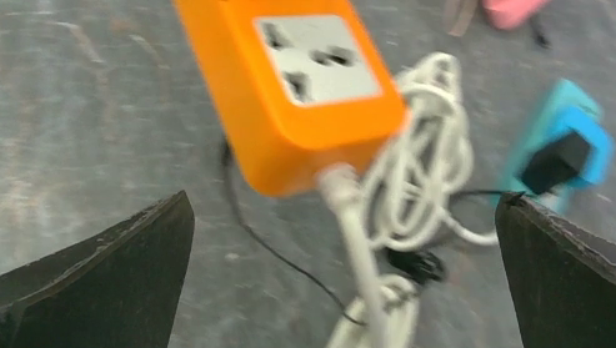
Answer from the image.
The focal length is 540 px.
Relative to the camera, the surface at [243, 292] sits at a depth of 13.7 in.
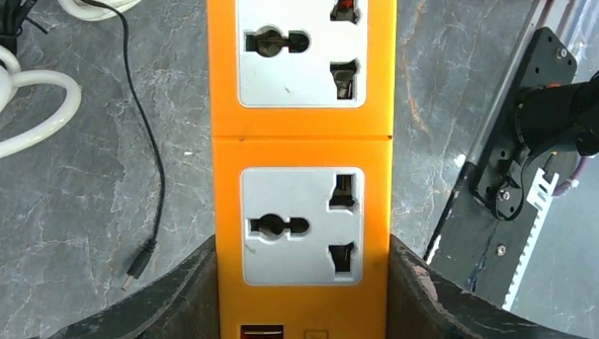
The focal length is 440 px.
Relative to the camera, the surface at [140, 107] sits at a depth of 11.0 in.
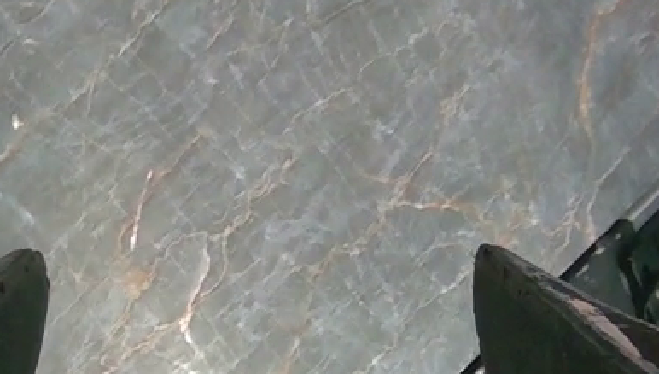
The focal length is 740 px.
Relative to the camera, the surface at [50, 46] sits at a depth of 10.9 in.
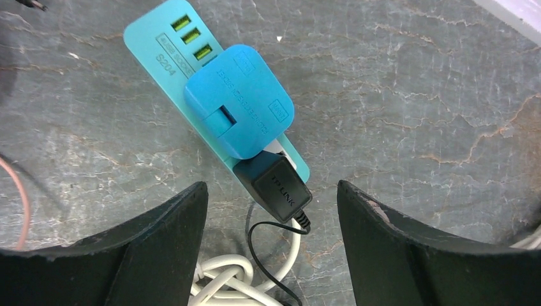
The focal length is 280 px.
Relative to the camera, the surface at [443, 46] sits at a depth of 11.6 in.
